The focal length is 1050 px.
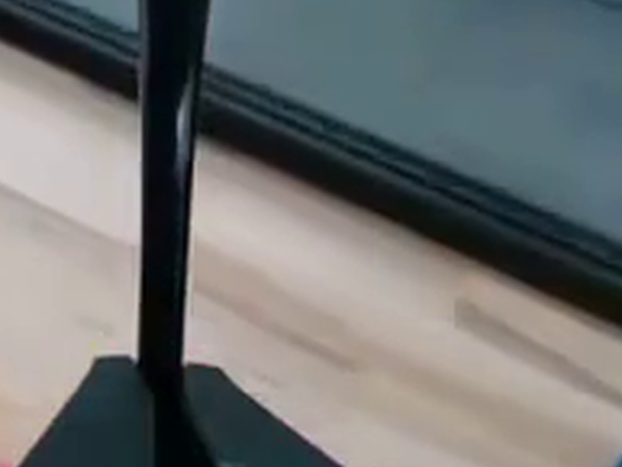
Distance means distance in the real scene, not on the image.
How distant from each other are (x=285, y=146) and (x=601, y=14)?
2586 millimetres

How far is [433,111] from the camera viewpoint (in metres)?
2.322

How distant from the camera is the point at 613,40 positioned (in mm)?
2826

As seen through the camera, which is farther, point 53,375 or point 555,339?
point 555,339

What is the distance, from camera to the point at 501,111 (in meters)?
2.403

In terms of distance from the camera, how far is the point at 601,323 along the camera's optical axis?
19.46 inches

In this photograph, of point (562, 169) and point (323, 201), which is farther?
point (562, 169)

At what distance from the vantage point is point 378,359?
1.413 feet

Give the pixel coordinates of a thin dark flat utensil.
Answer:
(162, 4)

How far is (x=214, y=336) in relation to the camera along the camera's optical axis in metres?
0.409

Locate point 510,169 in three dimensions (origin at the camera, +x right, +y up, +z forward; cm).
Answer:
(38.0, 12.8, 222.9)

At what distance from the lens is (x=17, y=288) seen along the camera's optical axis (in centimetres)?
39.3

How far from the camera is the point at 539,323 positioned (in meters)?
0.481

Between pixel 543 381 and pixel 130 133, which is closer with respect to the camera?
pixel 543 381

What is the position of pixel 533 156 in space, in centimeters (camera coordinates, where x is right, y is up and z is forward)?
(43.5, 15.8, 229.8)

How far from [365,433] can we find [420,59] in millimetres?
2144

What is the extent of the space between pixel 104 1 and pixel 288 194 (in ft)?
6.618

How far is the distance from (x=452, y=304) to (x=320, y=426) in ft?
0.339
